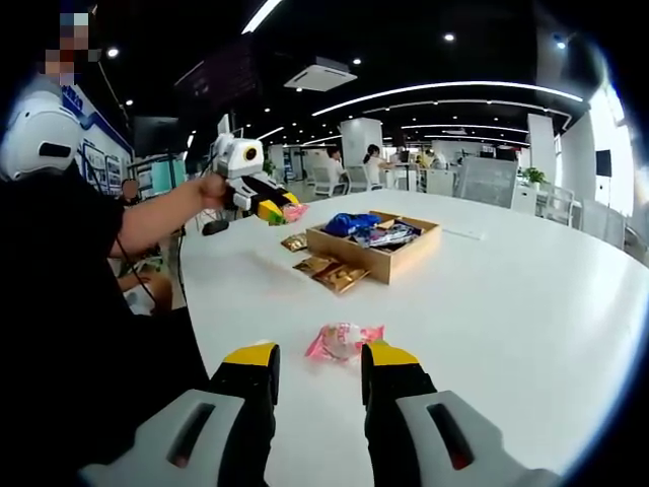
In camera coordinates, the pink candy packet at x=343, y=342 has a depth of 6.9 in.
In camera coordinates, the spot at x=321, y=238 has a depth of 15.5 in.
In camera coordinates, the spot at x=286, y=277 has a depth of 13.4 in.
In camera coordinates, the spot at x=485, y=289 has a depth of 9.5 in.
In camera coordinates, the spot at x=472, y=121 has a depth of 162.8 in.
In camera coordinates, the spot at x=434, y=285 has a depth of 10.8 in.
